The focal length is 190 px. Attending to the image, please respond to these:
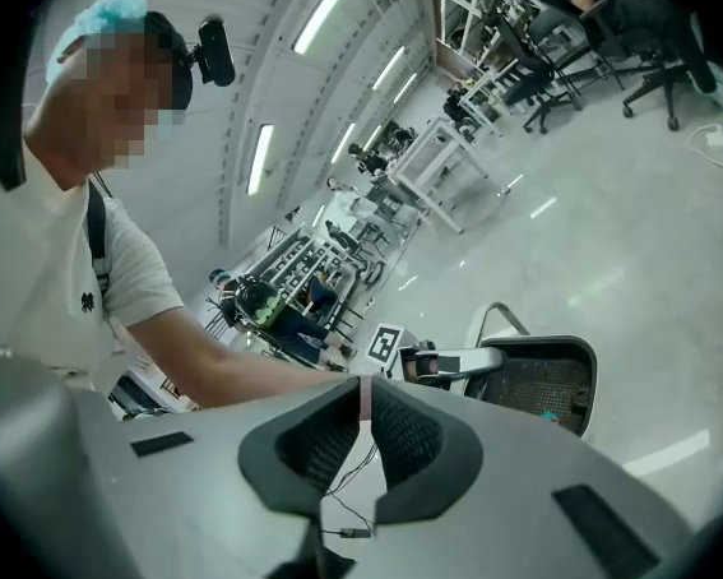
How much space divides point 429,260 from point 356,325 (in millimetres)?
1186

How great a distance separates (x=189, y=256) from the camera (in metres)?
2.528

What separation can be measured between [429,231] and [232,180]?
2714 millimetres

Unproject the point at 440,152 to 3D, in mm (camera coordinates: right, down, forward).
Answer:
(554, -972, 1124)

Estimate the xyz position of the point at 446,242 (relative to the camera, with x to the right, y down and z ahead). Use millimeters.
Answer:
(747, -408, 1567)

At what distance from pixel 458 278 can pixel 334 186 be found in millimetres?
2283

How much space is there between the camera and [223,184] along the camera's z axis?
2.191 metres

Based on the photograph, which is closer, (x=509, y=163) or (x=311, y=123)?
(x=509, y=163)

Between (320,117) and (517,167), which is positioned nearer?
(517,167)

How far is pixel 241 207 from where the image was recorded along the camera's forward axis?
2940mm

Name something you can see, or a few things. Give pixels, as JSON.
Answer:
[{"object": "bin", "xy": [541, 384]}]

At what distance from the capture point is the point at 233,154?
75.07 inches

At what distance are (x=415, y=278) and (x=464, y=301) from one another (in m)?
0.784

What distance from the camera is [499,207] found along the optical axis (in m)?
1.124

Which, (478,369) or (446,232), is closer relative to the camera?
(478,369)

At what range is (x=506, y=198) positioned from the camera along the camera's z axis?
1085 millimetres

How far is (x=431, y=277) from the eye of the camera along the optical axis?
1460 mm

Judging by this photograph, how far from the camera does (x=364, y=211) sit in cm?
263.8
